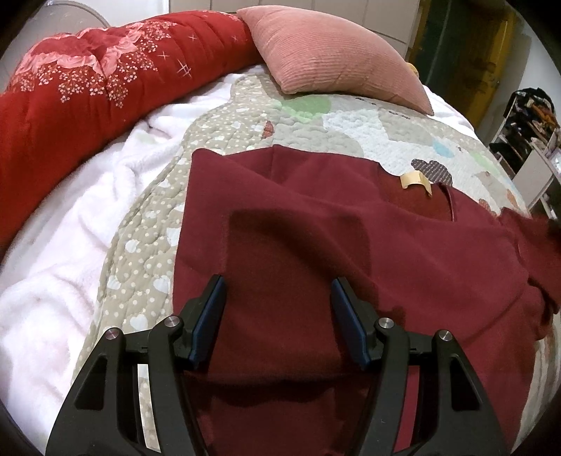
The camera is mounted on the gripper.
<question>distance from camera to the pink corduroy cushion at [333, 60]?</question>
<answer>9.7 in.</answer>
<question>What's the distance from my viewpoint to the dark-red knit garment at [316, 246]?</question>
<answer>4.9 in.</answer>
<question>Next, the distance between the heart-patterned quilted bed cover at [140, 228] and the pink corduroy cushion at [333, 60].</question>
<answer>13.2 in.</answer>
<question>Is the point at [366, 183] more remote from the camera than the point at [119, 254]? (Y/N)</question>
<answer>Y.</answer>
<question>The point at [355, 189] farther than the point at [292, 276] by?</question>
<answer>2.2 in.</answer>
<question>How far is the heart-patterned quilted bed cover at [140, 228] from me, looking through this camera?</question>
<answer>5.5 in.</answer>
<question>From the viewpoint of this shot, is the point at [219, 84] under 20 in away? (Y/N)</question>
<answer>Y.</answer>
